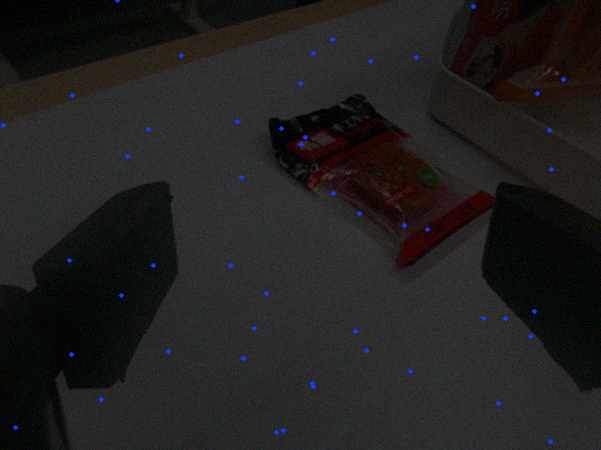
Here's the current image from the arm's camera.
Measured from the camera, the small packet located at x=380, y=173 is 28.6 cm away.
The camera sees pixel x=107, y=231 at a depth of 7.5 cm.
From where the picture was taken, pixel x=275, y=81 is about 38.1 cm away.
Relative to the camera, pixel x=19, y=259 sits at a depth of 23.1 cm.
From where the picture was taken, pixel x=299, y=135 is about 32.0 cm away.
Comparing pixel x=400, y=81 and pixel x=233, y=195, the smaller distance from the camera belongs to pixel x=233, y=195.
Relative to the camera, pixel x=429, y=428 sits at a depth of 20.0 cm.
